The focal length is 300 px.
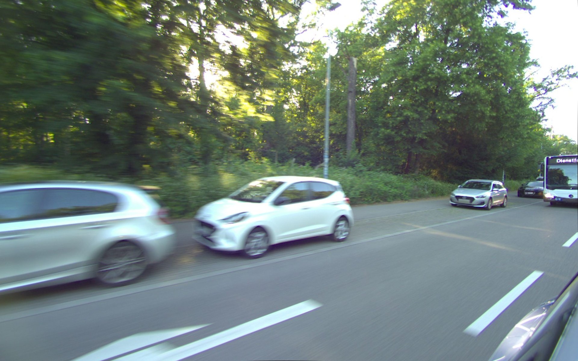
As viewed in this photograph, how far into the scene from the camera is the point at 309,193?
21.6ft

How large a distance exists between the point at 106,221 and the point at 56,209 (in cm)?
58

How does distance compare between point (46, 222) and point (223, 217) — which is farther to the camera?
point (223, 217)

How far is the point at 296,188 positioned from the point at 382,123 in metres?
18.9

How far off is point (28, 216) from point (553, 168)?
25.3 meters

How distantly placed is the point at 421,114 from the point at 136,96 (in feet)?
61.1

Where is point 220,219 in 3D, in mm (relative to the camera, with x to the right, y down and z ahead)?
(-1209, 763, 5585)

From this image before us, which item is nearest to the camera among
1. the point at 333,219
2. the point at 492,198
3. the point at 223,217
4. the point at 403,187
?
the point at 223,217

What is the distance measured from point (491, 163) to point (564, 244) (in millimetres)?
22389

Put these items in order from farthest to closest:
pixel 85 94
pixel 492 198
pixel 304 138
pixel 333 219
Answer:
pixel 304 138 > pixel 492 198 > pixel 85 94 > pixel 333 219

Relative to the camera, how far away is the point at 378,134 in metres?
21.7

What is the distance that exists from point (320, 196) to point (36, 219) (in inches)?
195

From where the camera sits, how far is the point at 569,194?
17031 millimetres

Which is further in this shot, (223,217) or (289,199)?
(289,199)

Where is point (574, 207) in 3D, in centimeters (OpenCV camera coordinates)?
(1574, 159, 1627)

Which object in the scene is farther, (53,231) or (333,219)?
(333,219)

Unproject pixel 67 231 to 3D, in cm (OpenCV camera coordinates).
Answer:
(-275, 66, 377)

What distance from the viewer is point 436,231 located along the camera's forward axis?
838cm

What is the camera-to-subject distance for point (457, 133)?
27.1m

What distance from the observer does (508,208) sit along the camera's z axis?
15.3 metres

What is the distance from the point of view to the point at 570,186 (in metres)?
17.0

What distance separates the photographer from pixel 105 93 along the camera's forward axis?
6.07 m

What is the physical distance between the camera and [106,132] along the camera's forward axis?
9342 millimetres
